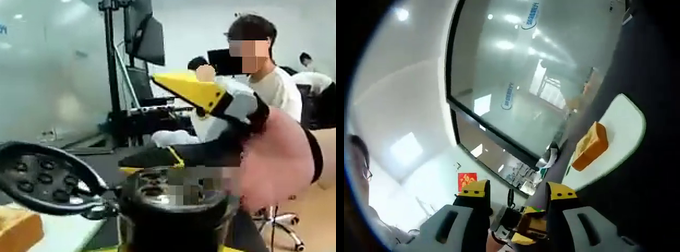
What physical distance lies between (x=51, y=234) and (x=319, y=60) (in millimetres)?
3668

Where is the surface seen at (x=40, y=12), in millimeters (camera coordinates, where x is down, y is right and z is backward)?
(-605, -638, -954)

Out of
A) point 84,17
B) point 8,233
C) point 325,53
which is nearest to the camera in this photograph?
point 8,233

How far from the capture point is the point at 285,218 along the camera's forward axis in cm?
146.5

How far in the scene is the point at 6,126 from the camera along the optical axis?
2.379 feet

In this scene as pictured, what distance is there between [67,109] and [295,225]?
1.776 m

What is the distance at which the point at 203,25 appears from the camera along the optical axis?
3.225 m

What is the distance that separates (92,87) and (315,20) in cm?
327.2

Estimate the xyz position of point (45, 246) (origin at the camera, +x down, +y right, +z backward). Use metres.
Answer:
(0.126, -0.132, -0.197)

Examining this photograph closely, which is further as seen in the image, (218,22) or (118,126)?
(218,22)

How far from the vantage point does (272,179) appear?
0.734ft

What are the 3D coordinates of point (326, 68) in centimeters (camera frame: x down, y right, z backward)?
(-91.3, 232.3, -273.2)

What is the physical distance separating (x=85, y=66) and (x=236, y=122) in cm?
147.9

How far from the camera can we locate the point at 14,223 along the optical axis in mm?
182

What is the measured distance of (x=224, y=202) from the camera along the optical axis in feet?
0.235

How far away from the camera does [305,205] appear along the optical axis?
1.711m

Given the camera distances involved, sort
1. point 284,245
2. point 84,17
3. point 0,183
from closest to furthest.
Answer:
1. point 0,183
2. point 284,245
3. point 84,17

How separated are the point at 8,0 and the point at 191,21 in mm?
2908

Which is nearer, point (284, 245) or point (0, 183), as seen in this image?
point (0, 183)

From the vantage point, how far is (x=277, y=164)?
0.225 meters

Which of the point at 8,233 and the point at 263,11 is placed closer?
the point at 8,233

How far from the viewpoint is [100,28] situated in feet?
5.864

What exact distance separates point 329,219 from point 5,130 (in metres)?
2.149
